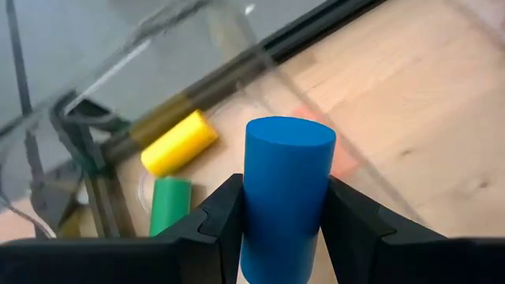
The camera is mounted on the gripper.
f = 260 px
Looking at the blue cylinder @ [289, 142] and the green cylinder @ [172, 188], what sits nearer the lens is the blue cylinder.
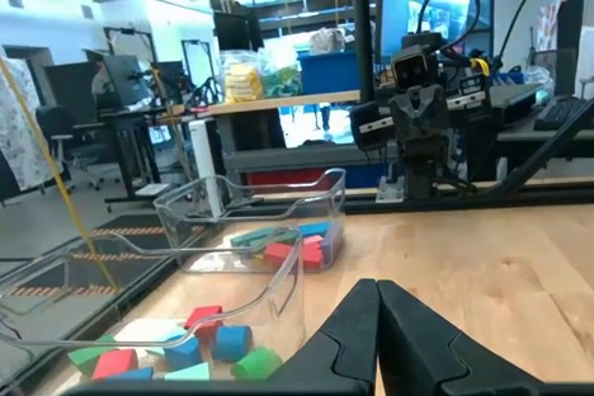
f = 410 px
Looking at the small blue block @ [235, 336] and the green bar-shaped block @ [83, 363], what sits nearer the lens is the small blue block.
